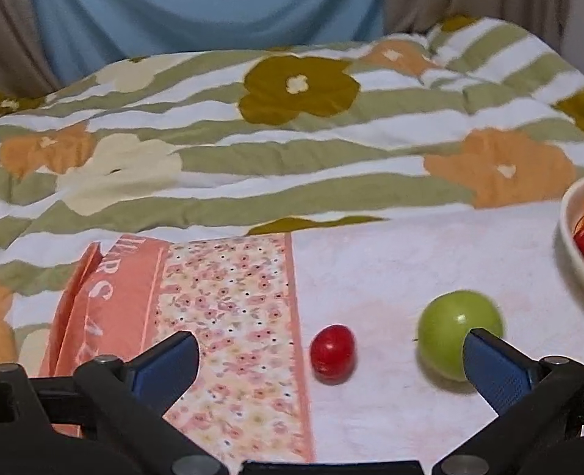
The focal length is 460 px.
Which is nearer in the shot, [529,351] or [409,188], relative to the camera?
[529,351]

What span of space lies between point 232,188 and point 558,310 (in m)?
0.582

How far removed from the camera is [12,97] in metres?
1.210

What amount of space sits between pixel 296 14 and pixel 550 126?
945mm

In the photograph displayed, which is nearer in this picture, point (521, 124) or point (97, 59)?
point (521, 124)

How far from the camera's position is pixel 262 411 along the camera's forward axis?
0.270 metres

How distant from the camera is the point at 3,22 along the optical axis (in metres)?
1.082

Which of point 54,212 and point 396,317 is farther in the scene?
point 54,212

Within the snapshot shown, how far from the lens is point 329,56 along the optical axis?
3.854 feet

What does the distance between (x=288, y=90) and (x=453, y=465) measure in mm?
952

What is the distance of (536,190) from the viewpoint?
67.9 centimetres

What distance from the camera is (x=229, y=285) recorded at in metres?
0.354

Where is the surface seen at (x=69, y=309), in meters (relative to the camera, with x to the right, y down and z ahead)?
(-0.172, 0.055, 0.319)

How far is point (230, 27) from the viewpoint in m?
1.383

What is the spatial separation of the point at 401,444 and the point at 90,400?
208 mm

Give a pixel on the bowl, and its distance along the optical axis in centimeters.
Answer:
(582, 279), 29.2 centimeters

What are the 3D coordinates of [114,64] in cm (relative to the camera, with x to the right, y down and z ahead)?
(-52.8, -50.1, 119.6)

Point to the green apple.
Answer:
(459, 341)

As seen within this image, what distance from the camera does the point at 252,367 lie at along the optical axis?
29.5cm
